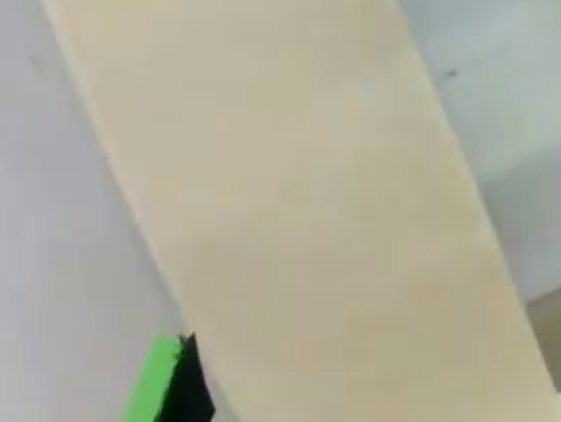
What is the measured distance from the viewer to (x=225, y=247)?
0.820ft

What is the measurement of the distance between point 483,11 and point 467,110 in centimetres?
4.9

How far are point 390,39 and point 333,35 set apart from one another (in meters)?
0.02

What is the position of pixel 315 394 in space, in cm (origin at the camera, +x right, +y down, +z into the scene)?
(1.2, 6.5, 25.3)

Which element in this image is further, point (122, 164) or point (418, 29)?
point (418, 29)

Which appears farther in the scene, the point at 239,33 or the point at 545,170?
the point at 545,170

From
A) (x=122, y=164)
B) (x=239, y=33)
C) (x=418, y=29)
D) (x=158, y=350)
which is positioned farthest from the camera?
(x=418, y=29)

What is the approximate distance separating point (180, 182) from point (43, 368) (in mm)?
200

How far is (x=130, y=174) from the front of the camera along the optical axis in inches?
10.31

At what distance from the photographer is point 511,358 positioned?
0.21 metres

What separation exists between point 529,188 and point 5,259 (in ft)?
0.91

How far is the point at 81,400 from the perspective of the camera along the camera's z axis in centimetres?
39.5

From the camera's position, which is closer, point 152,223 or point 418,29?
point 152,223

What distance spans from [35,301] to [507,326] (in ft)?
0.88

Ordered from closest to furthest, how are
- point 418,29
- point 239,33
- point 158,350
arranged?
point 158,350 → point 239,33 → point 418,29

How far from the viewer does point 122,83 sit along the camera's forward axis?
0.25 meters

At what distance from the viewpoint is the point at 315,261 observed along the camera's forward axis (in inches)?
9.19

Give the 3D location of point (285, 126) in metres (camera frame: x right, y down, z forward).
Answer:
(0.001, -0.026, 0.222)

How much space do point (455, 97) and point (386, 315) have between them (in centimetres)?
15.6

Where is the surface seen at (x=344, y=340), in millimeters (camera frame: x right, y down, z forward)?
(20, 43, 238)

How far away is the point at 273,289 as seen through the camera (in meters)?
0.24

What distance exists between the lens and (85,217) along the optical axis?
37.4 centimetres

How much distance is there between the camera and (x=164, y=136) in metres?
0.25
